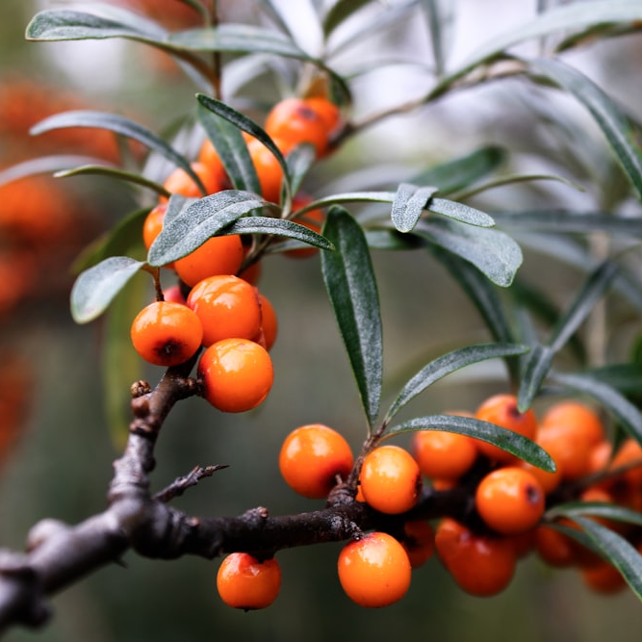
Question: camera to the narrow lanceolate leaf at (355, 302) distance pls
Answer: Depth: 3.5 inches.

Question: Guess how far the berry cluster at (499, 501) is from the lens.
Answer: Roughly 3.5 inches from the viewpoint.

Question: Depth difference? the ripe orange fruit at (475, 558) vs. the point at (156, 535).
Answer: Close to 1.1 inches.

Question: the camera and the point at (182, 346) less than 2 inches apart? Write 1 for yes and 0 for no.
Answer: 0

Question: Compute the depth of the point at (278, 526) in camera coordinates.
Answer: It's roughly 2.9 inches from the lens.

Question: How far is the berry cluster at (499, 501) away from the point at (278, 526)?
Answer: Around 1.0 inches.

